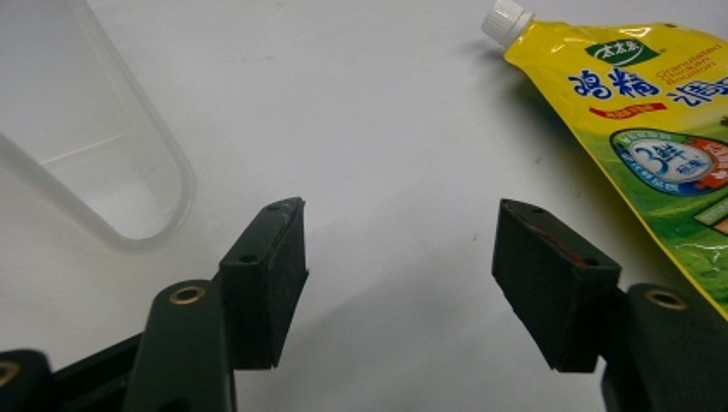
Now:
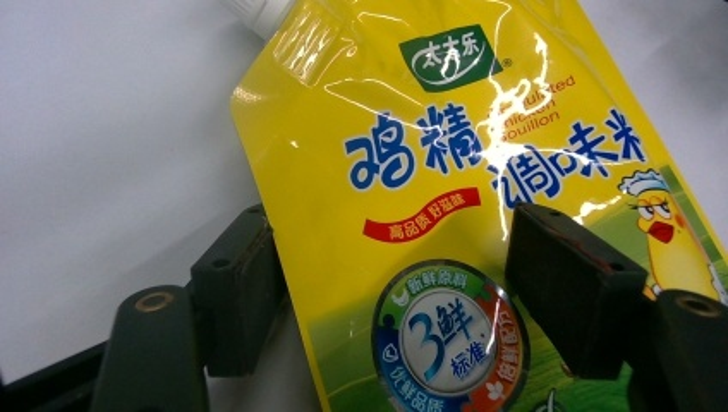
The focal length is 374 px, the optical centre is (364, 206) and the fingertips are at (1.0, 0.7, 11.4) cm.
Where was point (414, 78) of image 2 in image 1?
[599, 60]
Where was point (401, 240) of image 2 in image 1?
[614, 118]
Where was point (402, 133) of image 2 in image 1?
[599, 79]
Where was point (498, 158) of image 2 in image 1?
[673, 90]
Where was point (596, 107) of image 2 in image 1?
out of view
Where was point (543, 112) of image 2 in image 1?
[701, 64]
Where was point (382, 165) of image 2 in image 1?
[591, 90]
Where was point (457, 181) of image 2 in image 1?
[644, 100]
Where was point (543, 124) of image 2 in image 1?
[703, 70]
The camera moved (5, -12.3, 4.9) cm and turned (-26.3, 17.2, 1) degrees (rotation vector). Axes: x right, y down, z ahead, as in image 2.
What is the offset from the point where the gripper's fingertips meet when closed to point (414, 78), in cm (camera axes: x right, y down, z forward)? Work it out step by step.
Match in image 1: (599, 60)
Lens distortion: small
With the camera's turn undone = (599, 60) rotated by (26.3, -17.2, -1) degrees = (508, -158)
Parallax in y = -158 − 78 = -236 px
Pixels from centre = -158 − 206 = -364 px
Depth = (focal length × move down − pixels from centre × move ahead) / parallax = (374 × (-12.3) − (-364) × 4.9) / (-236) = (-4600.2 − (-1783.6)) / (-236) = -2816.6 / (-236) = 11.9 cm
Right of the camera = (x − centre x) × depth / focal length = (414 − 364) × 11.9 / 374 = 1.6 cm
Down from the camera = (y − centre y) × depth / focal length = (78 − 206) × 11.9 / 374 = -4.1 cm
From the fingertips = (right, down, depth) − fingertips = (1.6, -4.1, 11.9) − (1.0, 0.7, 11.4) = (0.6, -4.8, 0.5) cm
Between the fingers? no
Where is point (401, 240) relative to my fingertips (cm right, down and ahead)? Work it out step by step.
Match in image 1: (614, 118)
Lens distortion: small
With the camera's turn undone = (614, 118) rotated by (26.3, -17.2, -1) degrees = (508, -73)
Parallax in y = -73 − 240 = -313 px
Pixels from centre = -73 − 206 = -279 px
Depth = (focal length × move down − pixels from centre × move ahead) / parallax = (374 × (-12.3) − (-279) × 4.9) / (-313) = (-4600.2 − (-1367.1)) / (-313) = -3233.1 / (-313) = 10.3 cm
Right of the camera = (x − centre x) × depth / focal length = (401 − 364) × 10.3 / 374 = 1.0 cm
Down from the camera = (y − centre y) × depth / focal length = (240 − 206) × 10.3 / 374 = 0.9 cm
From the fingertips = (right, down, depth) − fingertips = (1.0, 0.9, 10.3) − (1.0, 0.7, 11.4) = (0.0, 0.2, -1.1) cm
Between the fingers? yes
